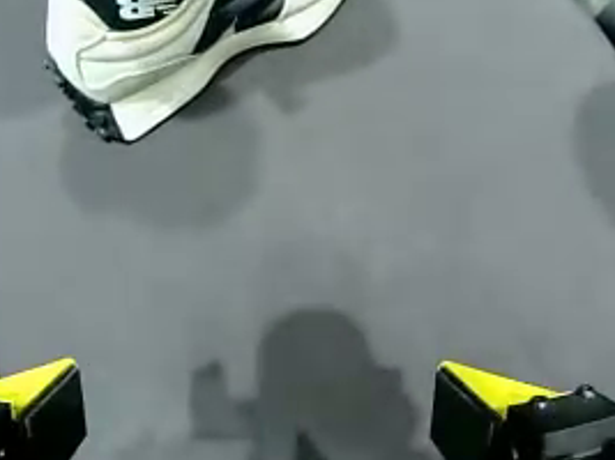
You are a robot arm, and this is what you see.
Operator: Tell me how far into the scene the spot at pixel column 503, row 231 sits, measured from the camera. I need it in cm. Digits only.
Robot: 33.2
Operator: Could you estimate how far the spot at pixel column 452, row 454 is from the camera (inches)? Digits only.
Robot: 3.9
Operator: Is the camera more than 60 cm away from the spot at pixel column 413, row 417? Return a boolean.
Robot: False
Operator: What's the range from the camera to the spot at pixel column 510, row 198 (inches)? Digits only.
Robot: 13.4
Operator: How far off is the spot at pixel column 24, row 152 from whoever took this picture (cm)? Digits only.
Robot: 32.0
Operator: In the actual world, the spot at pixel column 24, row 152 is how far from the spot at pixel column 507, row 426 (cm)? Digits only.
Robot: 36.0
